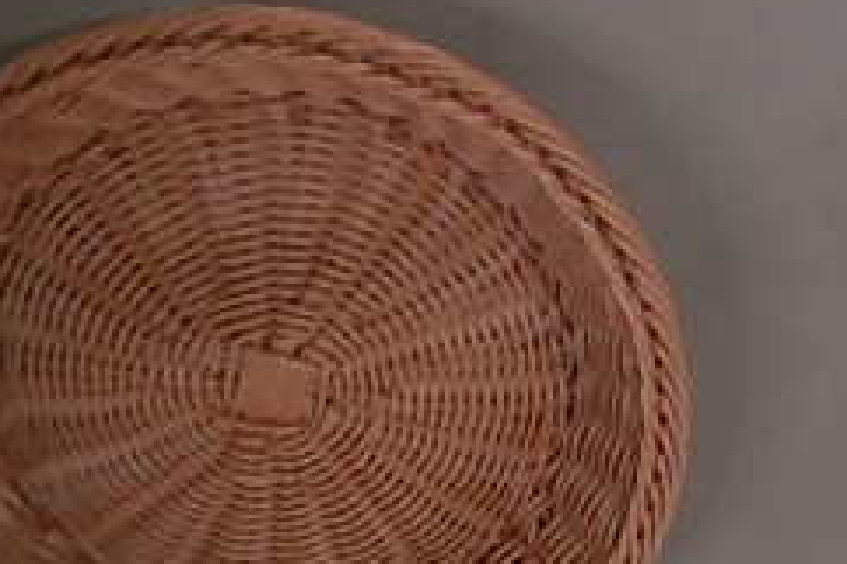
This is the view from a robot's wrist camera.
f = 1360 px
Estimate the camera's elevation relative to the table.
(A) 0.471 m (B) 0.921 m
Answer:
(A) 0.471 m
